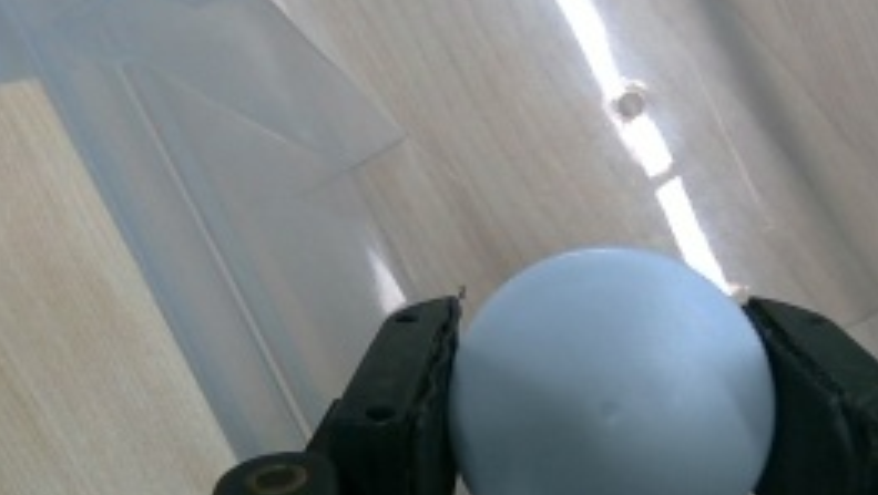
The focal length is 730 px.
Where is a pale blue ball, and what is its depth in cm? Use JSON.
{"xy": [610, 403], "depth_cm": 7.6}
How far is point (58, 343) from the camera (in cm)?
18.2
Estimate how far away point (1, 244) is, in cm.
18.1
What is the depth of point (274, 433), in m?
0.18
